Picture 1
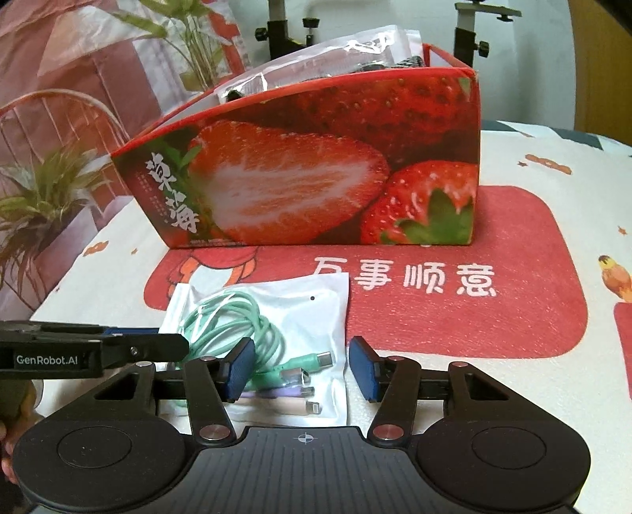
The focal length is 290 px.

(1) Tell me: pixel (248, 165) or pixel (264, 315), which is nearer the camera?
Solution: Pixel (264, 315)
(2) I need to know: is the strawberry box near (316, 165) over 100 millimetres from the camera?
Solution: Yes
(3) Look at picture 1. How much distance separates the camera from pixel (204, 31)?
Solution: 561 millimetres
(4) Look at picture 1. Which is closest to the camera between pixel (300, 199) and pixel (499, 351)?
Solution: Pixel (499, 351)
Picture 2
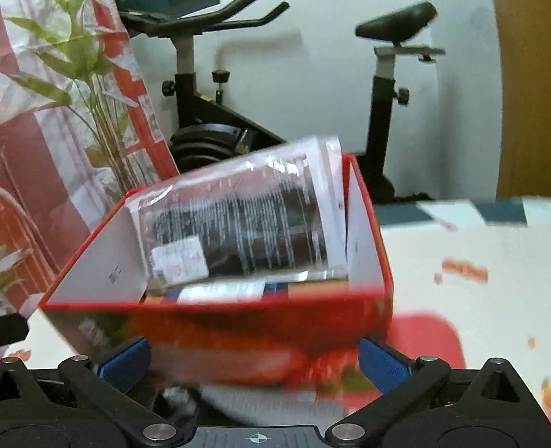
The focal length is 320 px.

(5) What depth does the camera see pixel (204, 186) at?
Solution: 388 millimetres
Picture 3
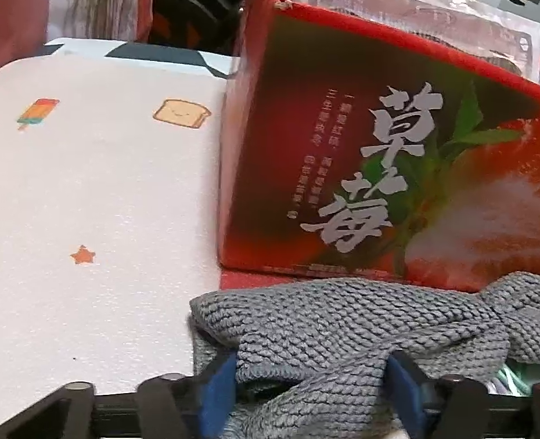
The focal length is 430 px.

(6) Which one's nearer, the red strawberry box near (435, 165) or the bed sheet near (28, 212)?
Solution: The red strawberry box
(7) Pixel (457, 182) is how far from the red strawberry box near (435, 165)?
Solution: 15 millimetres
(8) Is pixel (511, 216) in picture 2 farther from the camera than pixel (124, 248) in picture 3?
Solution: Yes
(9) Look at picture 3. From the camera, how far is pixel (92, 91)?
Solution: 328 millimetres
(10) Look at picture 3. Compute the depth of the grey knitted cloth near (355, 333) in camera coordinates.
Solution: 150 millimetres
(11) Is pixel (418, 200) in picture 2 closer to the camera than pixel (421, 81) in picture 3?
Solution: No
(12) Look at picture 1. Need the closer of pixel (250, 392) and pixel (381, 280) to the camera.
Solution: Pixel (250, 392)
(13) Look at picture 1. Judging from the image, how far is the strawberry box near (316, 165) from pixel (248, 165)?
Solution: 52 millimetres
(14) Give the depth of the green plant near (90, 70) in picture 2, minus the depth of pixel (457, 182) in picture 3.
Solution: 438 millimetres
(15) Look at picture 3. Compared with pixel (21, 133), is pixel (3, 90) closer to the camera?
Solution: No
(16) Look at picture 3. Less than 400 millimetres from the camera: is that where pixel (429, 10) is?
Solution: Yes
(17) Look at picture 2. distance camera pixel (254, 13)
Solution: 1007 millimetres
